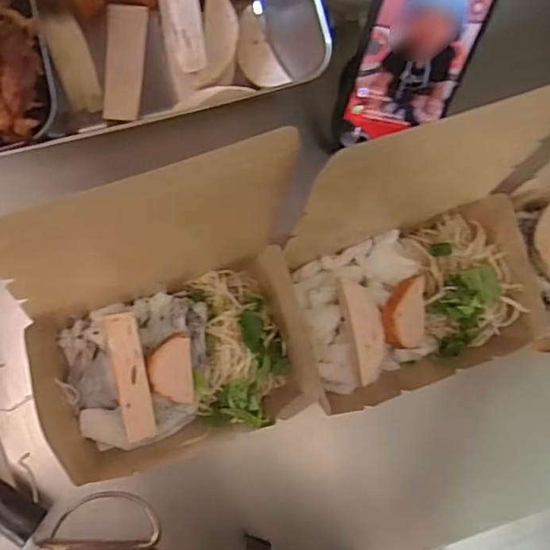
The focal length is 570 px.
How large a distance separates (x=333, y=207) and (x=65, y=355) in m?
0.24

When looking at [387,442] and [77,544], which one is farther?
[387,442]

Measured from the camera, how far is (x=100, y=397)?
0.42 meters

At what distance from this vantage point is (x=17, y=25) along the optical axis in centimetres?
36.2

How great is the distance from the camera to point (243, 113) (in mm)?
508

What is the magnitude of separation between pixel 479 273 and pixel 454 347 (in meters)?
0.06

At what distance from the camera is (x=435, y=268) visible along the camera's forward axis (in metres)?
0.49

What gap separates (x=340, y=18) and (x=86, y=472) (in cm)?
41.0

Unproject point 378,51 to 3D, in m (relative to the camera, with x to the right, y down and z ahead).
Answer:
(0.075, -0.166, 0.455)

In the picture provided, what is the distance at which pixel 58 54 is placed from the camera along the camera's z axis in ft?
1.41

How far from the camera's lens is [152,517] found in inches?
17.20

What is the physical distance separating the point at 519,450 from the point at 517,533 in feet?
2.99

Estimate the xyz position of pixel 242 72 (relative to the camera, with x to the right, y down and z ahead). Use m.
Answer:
(-0.029, -0.167, 0.488)

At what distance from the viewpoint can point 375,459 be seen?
0.69 metres

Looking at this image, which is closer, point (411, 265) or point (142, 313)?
point (142, 313)

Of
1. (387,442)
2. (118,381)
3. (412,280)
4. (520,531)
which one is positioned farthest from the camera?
(520,531)

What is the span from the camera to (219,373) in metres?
0.43

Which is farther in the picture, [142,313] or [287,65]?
[287,65]

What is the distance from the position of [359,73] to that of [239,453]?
19.07 inches

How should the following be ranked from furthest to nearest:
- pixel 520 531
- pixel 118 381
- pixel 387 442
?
pixel 520 531 → pixel 387 442 → pixel 118 381

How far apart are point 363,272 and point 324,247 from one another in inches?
1.47

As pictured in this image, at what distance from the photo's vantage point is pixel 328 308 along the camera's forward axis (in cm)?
46.1

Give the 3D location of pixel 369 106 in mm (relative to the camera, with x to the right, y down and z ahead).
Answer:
(72, -133, 479)
